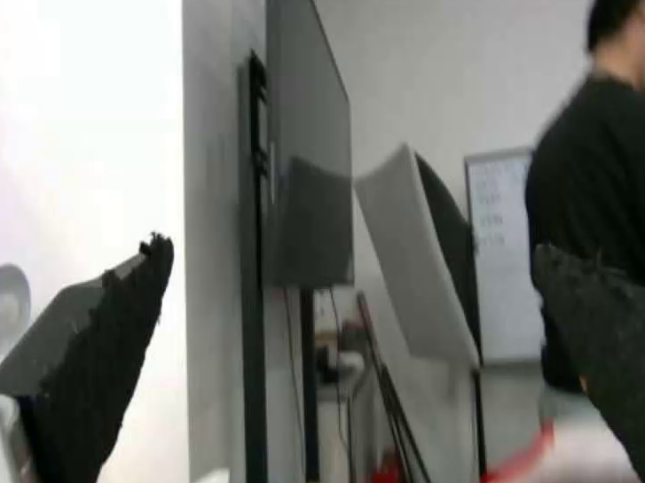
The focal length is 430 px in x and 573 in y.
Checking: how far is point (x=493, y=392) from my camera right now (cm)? About 282.4 cm.
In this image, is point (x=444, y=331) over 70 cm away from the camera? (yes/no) Yes.
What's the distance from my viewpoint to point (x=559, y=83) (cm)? The depth is 274.2 cm.
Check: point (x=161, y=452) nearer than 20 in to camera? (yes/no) No.
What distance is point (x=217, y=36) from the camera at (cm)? About 101.3 cm from the camera.
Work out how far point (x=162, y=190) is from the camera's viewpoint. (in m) Somewhere near 0.879 m.
